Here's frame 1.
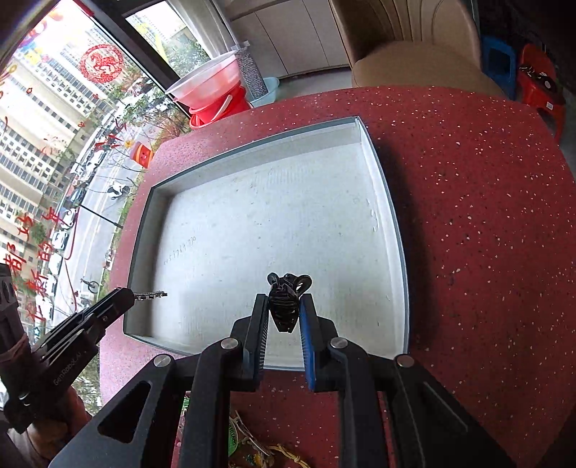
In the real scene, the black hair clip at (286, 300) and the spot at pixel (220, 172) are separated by 20.8 cm, point to point.
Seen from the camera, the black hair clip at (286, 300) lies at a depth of 11.8 cm.
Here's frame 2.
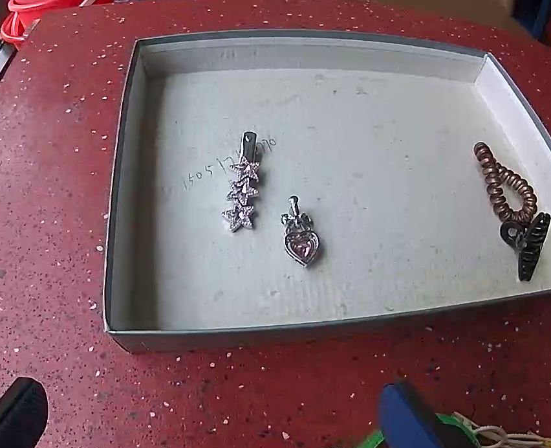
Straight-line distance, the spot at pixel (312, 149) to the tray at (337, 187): 3.2 cm.
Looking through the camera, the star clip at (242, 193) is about 21.6 cm away.
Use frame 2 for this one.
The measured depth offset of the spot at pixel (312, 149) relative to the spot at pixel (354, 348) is 6.1 cm.
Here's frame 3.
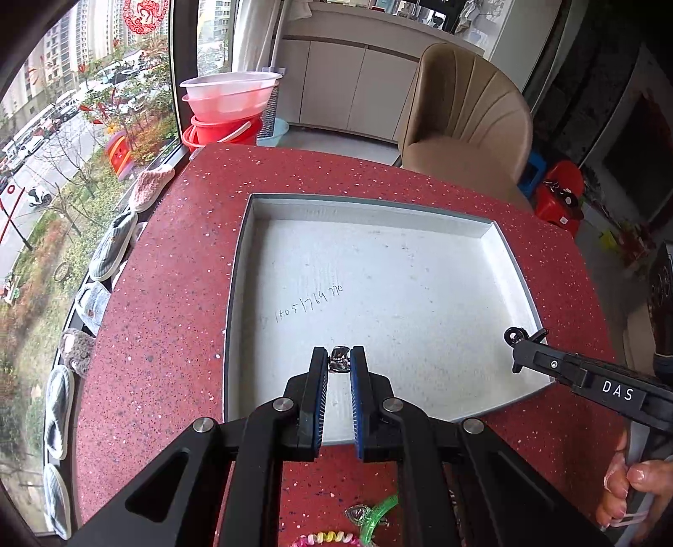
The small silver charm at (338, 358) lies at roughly 12.4 cm from the camera.
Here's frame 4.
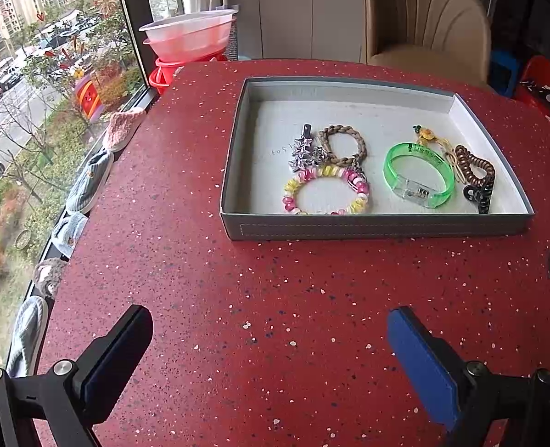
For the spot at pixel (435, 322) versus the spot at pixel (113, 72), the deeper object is the spot at pixel (113, 72).
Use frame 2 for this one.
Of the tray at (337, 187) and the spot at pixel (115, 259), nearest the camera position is the spot at pixel (115, 259).
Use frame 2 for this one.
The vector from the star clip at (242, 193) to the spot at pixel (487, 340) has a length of 16.1 cm.
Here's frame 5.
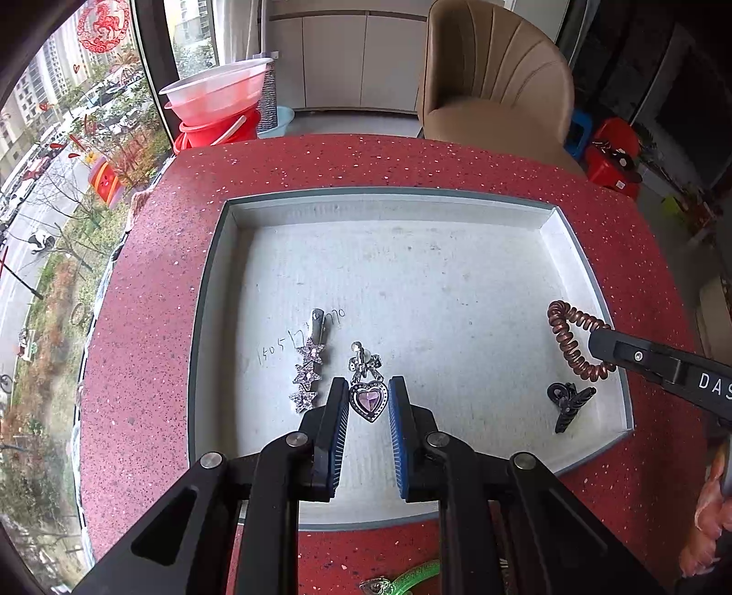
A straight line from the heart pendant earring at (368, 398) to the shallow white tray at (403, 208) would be 15.5 cm long.
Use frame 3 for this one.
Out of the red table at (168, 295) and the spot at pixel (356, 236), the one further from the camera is the spot at pixel (356, 236).
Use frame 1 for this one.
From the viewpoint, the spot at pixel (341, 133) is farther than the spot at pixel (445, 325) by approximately 6.4 cm.
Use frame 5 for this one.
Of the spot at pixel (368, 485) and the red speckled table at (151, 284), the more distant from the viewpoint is the red speckled table at (151, 284).
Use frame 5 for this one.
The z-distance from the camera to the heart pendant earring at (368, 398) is 12.4 cm.
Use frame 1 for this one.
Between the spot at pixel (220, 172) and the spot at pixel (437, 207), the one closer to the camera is the spot at pixel (437, 207).
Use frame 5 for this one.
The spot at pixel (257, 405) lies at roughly 15.7 cm from the camera.
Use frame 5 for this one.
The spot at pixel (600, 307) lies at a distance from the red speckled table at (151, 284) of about 37.8 cm.
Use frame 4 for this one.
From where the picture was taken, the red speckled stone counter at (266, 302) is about 19.7 cm away.
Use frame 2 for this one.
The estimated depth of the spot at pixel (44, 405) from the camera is 8.8 cm.
